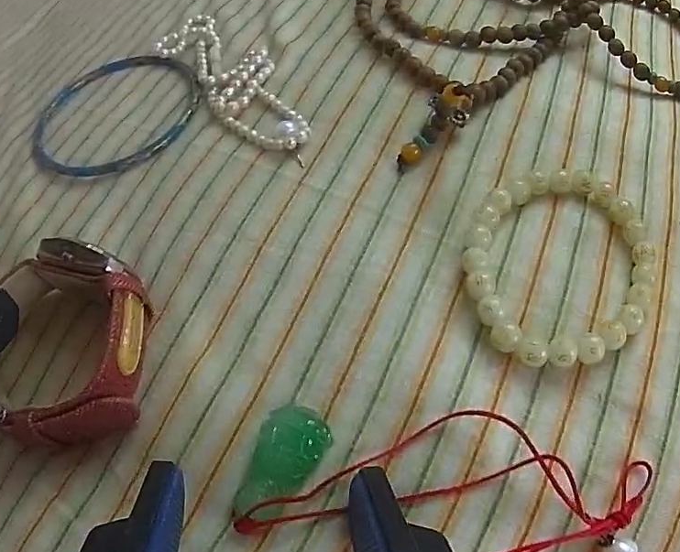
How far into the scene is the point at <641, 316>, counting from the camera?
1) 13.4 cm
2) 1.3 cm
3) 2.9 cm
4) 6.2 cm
1
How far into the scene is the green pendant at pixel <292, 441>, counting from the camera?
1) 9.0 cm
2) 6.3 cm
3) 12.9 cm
3
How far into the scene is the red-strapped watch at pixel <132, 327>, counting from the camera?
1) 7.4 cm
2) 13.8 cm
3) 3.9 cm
2
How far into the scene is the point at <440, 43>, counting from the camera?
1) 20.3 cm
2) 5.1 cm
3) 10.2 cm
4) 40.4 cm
1
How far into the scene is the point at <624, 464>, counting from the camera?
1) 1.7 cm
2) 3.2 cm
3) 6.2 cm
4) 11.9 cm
4
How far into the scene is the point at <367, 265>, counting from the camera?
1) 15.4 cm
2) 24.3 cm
1
